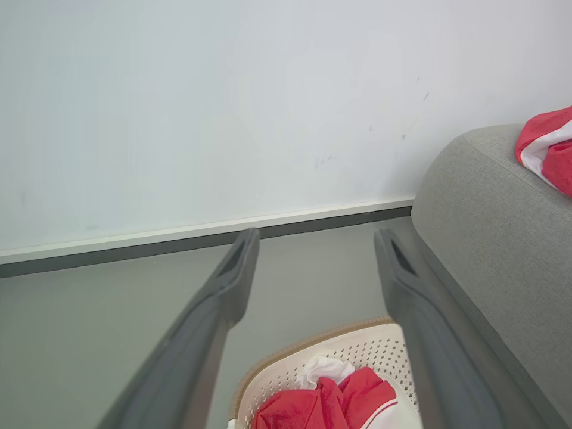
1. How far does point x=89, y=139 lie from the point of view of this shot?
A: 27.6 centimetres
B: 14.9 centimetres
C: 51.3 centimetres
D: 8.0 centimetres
C
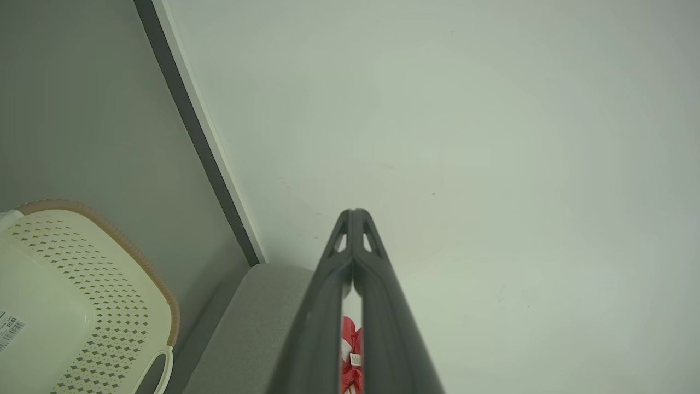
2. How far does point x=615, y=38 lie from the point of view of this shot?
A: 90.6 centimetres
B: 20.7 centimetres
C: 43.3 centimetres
C
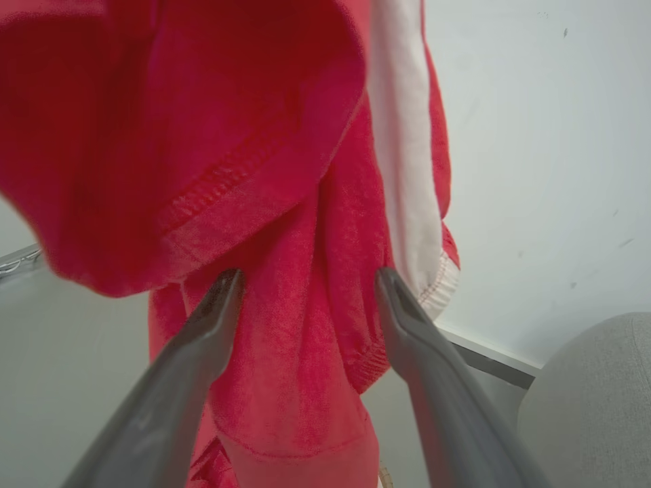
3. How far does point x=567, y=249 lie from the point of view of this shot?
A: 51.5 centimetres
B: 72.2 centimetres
A
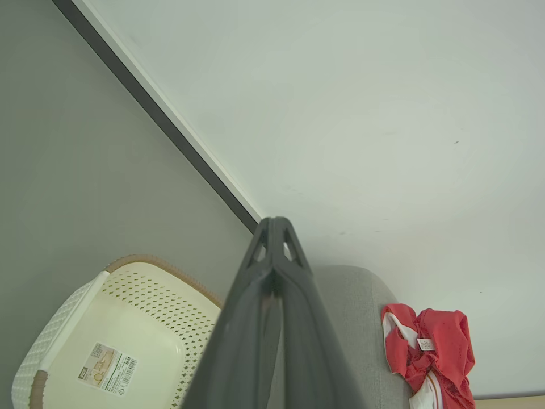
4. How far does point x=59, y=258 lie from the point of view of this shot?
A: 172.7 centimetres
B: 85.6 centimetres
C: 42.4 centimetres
C
